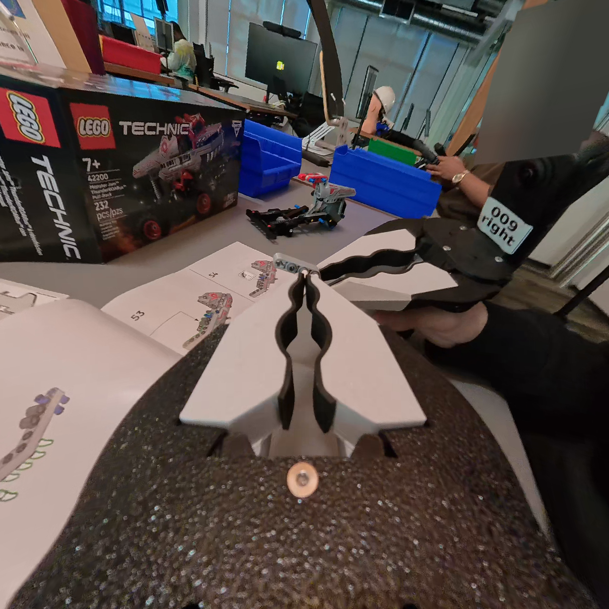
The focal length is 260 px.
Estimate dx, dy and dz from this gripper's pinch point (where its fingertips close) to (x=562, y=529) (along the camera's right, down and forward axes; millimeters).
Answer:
(168, 161, 14)

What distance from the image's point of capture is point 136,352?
164 mm

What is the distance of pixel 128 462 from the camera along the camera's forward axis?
0.056 meters

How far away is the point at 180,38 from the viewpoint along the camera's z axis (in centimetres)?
366.1

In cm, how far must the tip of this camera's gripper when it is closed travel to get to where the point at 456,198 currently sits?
115.7

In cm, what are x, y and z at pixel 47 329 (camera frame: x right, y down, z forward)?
(-15.8, 1.5, 15.7)

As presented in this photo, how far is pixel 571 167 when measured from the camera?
14.0cm

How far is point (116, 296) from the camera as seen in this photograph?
0.755 ft

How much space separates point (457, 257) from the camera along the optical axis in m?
0.192

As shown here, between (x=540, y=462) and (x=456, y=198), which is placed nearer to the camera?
(x=540, y=462)

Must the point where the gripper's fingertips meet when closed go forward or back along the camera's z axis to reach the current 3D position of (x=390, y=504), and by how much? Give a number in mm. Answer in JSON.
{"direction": "back", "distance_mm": 106}

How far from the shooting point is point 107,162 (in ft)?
0.724

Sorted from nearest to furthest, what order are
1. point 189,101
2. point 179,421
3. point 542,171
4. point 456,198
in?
point 179,421, point 542,171, point 189,101, point 456,198

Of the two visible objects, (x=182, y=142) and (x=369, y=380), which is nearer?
(x=369, y=380)

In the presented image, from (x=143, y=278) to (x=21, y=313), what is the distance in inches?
4.13

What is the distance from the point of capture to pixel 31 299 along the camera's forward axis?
0.205 metres

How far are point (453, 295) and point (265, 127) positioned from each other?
2.083ft

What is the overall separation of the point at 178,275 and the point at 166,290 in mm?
29

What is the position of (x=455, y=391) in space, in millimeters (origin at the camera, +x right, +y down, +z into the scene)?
(43, 25, 72)

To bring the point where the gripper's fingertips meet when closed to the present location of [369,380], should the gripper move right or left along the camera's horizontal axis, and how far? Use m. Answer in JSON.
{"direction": "right", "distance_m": 0.019}

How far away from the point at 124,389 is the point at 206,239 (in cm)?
24.6

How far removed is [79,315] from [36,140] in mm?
133

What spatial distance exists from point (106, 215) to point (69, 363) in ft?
0.515

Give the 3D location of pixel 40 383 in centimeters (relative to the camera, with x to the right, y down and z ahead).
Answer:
(-14.1, 4.2, 13.7)

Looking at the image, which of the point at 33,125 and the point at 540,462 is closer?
the point at 33,125

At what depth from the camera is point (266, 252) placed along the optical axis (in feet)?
1.180

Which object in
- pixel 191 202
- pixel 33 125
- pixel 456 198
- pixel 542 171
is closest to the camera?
pixel 542 171
